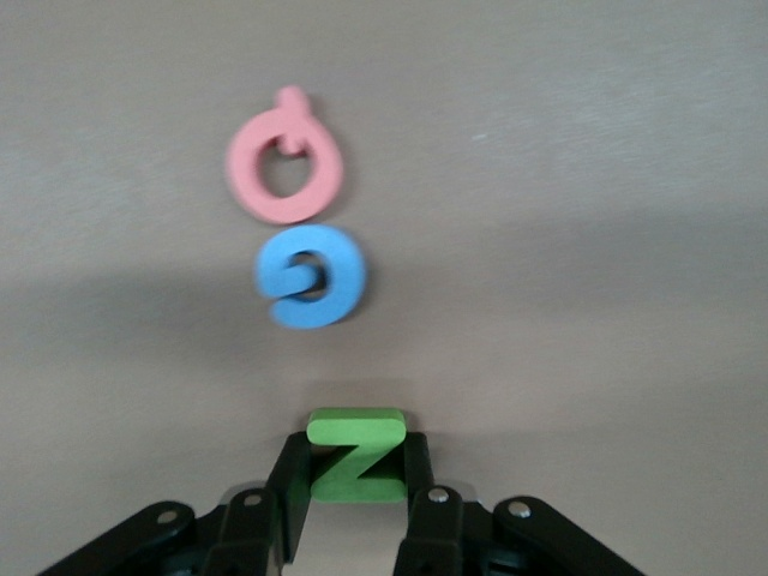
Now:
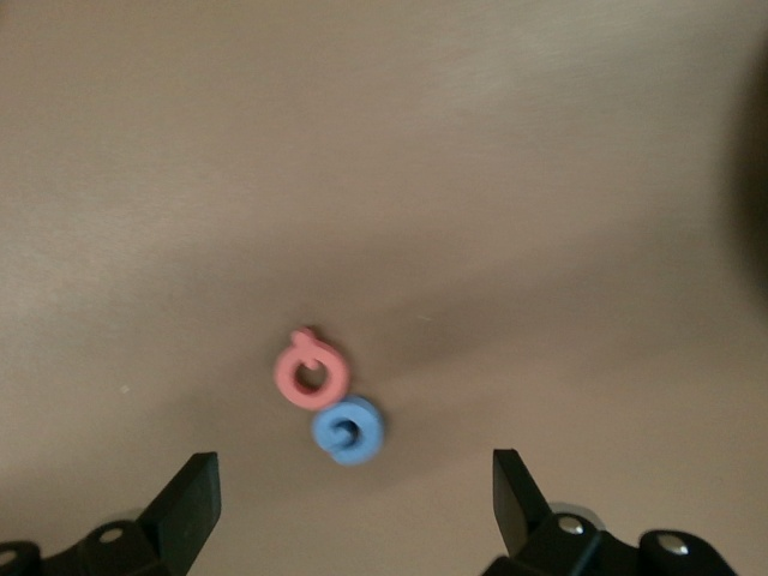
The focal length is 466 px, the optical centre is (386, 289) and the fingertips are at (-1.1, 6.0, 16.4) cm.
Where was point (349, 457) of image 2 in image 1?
[299, 317]
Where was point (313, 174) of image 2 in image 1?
out of view
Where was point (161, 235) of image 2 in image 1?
out of view
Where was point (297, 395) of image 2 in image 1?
[253, 191]
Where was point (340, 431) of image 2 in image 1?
[299, 268]
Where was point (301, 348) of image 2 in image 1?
[285, 119]
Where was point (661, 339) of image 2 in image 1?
out of view
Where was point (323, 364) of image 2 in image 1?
[310, 153]
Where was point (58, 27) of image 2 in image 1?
out of view
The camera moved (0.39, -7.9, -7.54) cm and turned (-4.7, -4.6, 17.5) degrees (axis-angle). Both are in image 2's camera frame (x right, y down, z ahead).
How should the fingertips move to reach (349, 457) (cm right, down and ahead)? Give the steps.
Match in image 1: (299, 317)
Lens distortion: small
Corrected for the turn = (299, 317) rotated by (4.7, 4.6, -17.5) degrees = (343, 298)
Disparity in y = 298 - 457 = -159 px
Pixels from centre = 298 - 289 = 9 px
Depth = (focal length × move down - pixels from centre × move ahead) / disparity = (466 × (-7.9) - 9 × (-7.54)) / (-159) = (-3681.4 - (-67.86)) / (-159) = -3613.54 / (-159) = 22.7 cm
Right of the camera = (x - centre x) × depth / focal length = (349 - 386) × 22.7 / 466 = -1.8 cm
Down from the camera = (y - centre y) × depth / focal length = (457 - 289) × 22.7 / 466 = 8.2 cm
Offset = (right, down, depth) - fingertips = (-1.8, 8.2, 22.7) - (-1.1, 6.0, 16.4) = (-0.7, 2.2, 6.3) cm
Between the fingers? no
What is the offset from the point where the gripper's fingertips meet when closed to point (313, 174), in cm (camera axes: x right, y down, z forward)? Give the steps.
Match in image 1: out of view, so can't triangulate
Depth ≈ 19.9 cm
Right of the camera = (x - centre x) × depth / focal length = (313 - 386) × 19.9 / 466 = -3.1 cm
Down from the camera = (y - centre y) × depth / focal length = (174 - 289) × 19.9 / 466 = -4.9 cm
Offset = (right, down, depth) - fingertips = (-3.1, -4.9, 19.9) - (-1.1, 6.0, 16.4) = (-2.0, -10.9, 3.5) cm
Between the fingers? no
